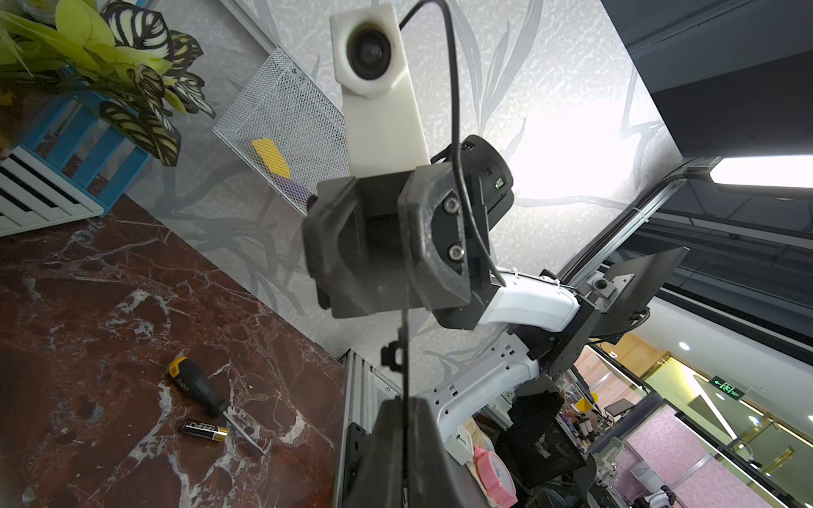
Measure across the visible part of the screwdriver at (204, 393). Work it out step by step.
Real span ≈ 16.3 cm
Edge pixels: (172, 361), (264, 453)
Span in the image = √((264 − 172)² + (453 − 361)²) = 130 px
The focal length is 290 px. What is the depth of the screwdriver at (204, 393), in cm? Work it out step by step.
Distance from the camera = focal length × real span / span in the image = 290 × 16.3 / 130 = 36.4 cm
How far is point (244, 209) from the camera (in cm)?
63.2
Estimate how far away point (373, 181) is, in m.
0.149
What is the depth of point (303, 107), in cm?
57.1
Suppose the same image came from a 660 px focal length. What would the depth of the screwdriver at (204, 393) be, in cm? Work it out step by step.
Distance from the camera = focal length × real span / span in the image = 660 × 16.3 / 130 = 82.8 cm
